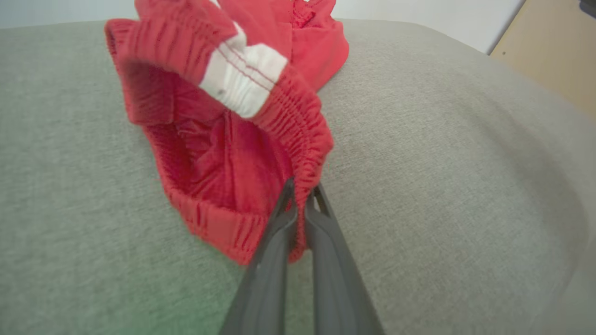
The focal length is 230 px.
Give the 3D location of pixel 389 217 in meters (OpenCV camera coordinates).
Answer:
(0.053, 0.023, 0.132)

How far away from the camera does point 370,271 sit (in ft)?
0.367

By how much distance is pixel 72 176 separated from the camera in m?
0.106

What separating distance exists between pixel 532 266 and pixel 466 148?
97mm

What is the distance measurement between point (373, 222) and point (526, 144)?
0.212 metres

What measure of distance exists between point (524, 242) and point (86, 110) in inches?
11.46

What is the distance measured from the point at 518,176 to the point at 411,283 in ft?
0.509

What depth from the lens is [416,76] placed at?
0.253 metres

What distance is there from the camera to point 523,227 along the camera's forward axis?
15.1 cm

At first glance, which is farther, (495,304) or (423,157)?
(423,157)

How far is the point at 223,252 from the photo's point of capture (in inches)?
3.93

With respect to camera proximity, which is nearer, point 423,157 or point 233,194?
point 233,194

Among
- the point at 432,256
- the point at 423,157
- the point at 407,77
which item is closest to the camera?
the point at 432,256

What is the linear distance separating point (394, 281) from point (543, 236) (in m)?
0.129

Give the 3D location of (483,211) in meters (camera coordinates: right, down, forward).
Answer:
(0.126, 0.023, 0.151)

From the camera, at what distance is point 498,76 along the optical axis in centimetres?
32.8

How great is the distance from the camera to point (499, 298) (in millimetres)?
118

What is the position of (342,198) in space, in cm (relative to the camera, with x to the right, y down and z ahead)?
(2.5, 1.2, 13.2)

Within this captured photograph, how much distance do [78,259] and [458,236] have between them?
0.193m

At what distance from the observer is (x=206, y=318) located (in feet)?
0.283

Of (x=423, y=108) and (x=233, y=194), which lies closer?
(x=233, y=194)

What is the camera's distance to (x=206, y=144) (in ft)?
0.421

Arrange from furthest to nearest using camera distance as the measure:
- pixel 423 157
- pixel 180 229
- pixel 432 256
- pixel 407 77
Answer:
pixel 407 77
pixel 423 157
pixel 432 256
pixel 180 229
